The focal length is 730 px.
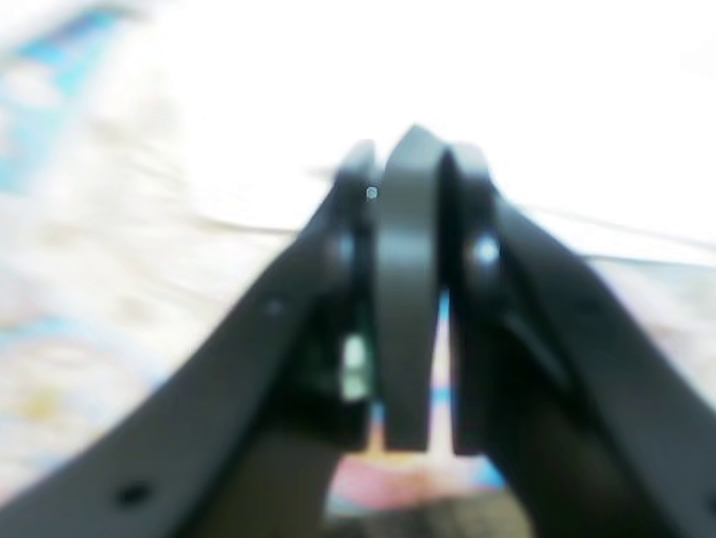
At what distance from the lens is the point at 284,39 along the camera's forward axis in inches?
8.10

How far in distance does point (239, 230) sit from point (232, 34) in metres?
0.06

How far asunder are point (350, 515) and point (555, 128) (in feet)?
0.38

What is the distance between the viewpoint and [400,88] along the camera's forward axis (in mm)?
197

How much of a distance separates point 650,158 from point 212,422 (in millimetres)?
149

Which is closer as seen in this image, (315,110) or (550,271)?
(550,271)

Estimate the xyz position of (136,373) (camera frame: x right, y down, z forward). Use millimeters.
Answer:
(-61, 29, 213)

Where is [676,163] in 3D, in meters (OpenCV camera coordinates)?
(0.082, -0.027, 0.180)

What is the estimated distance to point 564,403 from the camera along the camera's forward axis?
73 millimetres

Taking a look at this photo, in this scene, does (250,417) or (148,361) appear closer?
(250,417)

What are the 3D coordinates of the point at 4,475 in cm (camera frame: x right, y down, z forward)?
(-10.0, 5.9, 22.2)

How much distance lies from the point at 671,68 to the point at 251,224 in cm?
12.0

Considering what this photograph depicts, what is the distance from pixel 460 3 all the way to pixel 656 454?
160 millimetres

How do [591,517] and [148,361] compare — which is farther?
[148,361]

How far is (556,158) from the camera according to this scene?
18.7cm

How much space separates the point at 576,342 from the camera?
0.07 metres

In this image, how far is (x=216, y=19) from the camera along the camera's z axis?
0.692 feet

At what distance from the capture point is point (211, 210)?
21.0cm

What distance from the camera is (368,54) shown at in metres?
0.20

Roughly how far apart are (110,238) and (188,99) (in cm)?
4.6

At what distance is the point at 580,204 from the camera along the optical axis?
18.5 centimetres
